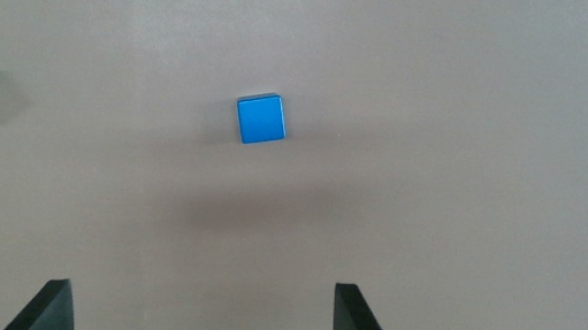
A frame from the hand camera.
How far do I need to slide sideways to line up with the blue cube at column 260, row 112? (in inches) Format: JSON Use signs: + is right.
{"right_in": 1.6}
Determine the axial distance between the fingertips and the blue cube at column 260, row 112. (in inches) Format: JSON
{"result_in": 13.7}
